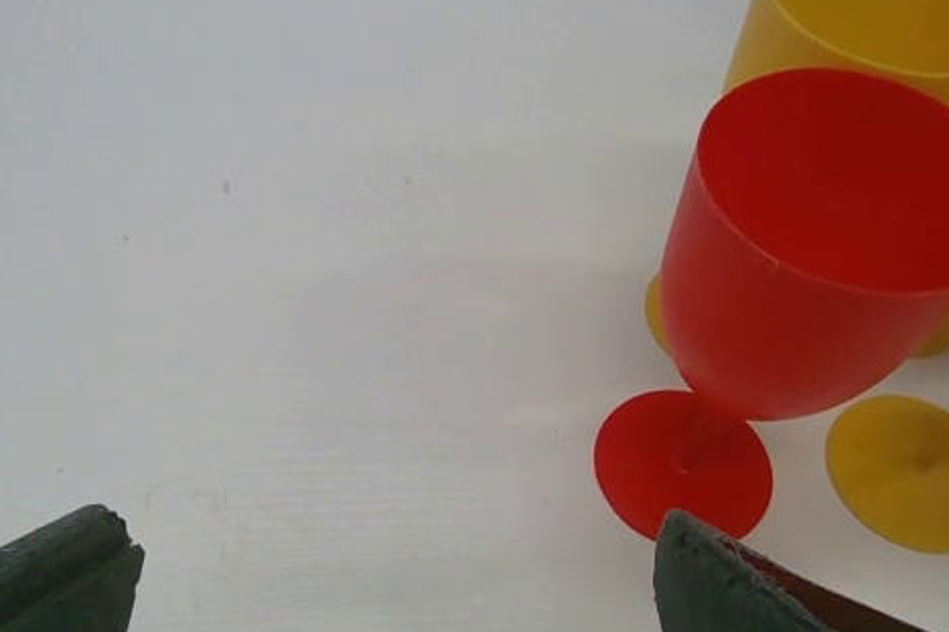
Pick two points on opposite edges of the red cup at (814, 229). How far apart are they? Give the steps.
True size: about 17.9 cm
Edges: (596, 462), (936, 100)
Apparent size = sqrt((936 - 596)^2 + (462 - 100)^2) = 497 px
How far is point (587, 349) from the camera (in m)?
0.398
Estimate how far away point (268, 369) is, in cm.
38.5
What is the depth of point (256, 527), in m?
0.348
